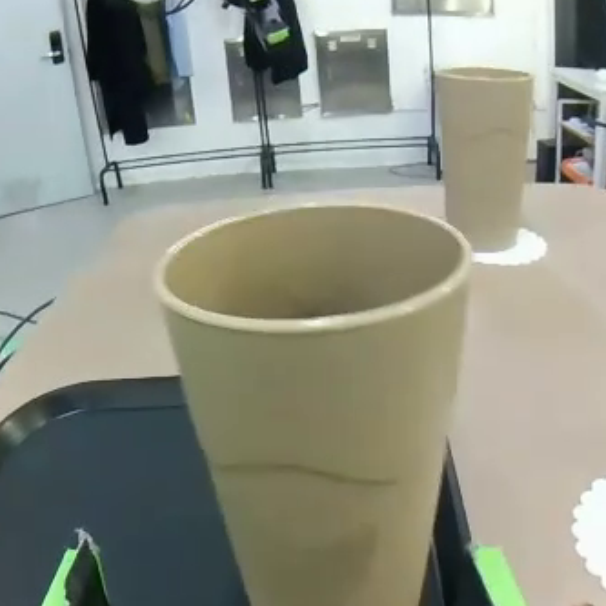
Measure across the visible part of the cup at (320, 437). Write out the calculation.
Physical size ≈ 7.1 cm
Edge pixels: (193, 423), (444, 452)
Size in pixels = √((444 - 193)² + (452 - 423)²) = 253 px
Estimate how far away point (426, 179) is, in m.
3.611
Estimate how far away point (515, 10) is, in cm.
327.2
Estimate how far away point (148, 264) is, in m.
0.614
